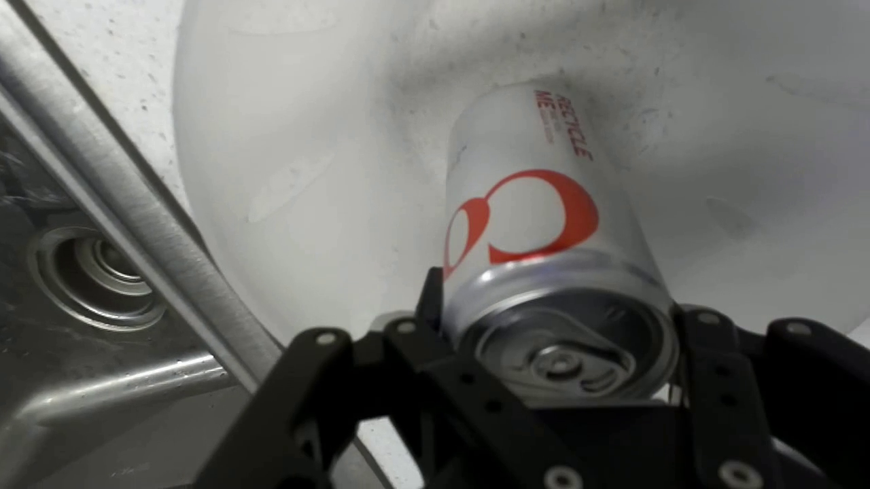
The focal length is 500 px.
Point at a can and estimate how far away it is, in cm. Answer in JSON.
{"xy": [560, 303], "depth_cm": 11.9}
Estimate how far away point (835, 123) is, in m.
0.20
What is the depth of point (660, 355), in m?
0.13
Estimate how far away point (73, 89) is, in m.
0.20
